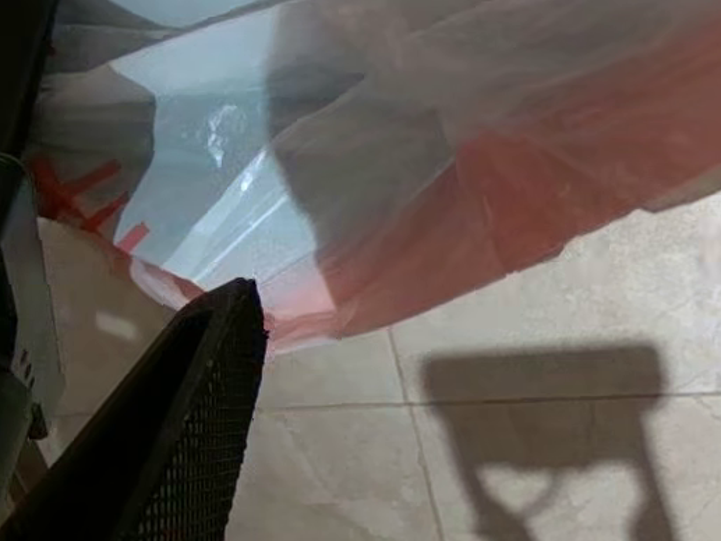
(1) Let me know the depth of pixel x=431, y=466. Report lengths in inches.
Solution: around 22.6 in
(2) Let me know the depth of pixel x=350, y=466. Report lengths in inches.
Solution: around 23.6 in
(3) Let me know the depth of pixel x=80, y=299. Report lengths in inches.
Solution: around 25.0 in
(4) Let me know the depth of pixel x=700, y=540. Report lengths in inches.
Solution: around 20.3 in
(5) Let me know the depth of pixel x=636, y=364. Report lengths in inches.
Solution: around 19.3 in
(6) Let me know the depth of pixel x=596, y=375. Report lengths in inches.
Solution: around 19.8 in
